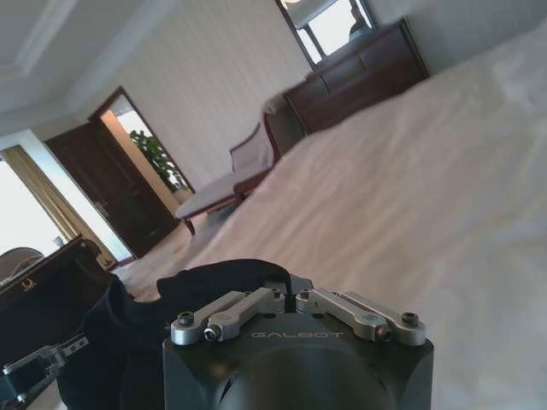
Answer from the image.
> distance from camera to the duvet at <427, 189> in mm?
574
> distance from camera to the surface at <341, 216> in mm?
676
> distance from camera to the surface at <508, 149> in mm?
546
> distance from camera to the surface at <344, 241> in mm?
585
> distance from camera to the surface at <295, 248> in mm?
672
